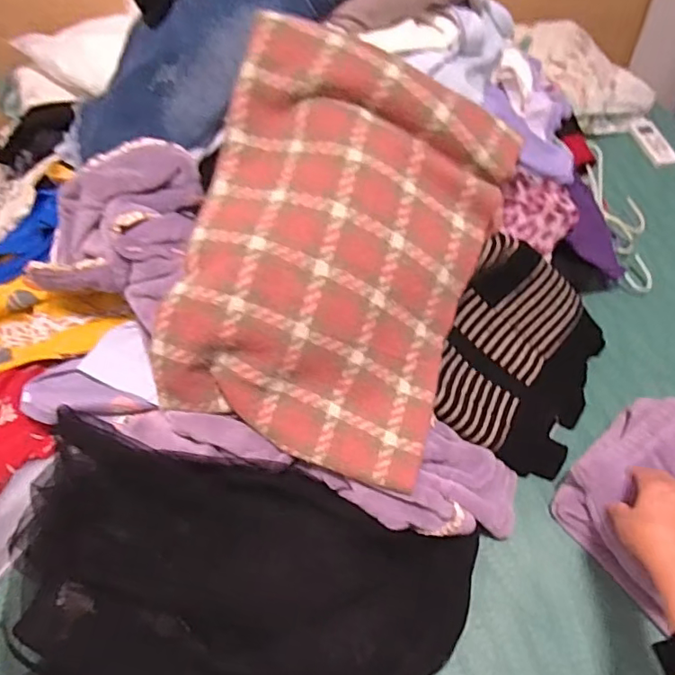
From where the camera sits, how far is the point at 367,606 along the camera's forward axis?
0.51m

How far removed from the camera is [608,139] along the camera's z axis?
1.22 meters

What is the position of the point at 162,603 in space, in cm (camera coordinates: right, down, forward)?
(-17.4, 26.4, 51.0)

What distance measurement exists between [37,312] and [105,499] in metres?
0.30

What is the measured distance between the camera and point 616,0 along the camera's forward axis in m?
1.37

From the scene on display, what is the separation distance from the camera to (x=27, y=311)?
747 mm

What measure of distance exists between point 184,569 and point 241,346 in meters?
0.23

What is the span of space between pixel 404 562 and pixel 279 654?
152 mm

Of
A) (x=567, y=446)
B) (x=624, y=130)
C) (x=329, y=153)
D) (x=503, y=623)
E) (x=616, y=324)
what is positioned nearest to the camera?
(x=503, y=623)

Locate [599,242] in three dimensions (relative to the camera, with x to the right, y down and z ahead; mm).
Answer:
(402, -143, 818)

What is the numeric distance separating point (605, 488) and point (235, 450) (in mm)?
409

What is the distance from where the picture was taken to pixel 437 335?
2.043 feet

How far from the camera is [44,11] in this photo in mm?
1219

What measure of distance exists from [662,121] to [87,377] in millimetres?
1323

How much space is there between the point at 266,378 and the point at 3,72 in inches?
41.55

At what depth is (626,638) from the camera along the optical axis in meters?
0.52

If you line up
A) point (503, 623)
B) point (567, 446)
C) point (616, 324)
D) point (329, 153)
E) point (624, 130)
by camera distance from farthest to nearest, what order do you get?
1. point (624, 130)
2. point (616, 324)
3. point (567, 446)
4. point (329, 153)
5. point (503, 623)

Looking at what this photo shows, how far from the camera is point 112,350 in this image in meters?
0.69

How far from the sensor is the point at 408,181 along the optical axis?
0.61m

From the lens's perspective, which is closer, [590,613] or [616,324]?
[590,613]

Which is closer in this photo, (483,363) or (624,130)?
(483,363)

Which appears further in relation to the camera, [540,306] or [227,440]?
[540,306]

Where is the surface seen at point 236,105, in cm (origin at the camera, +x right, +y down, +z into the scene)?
(-11.0, -25.2, 63.1)
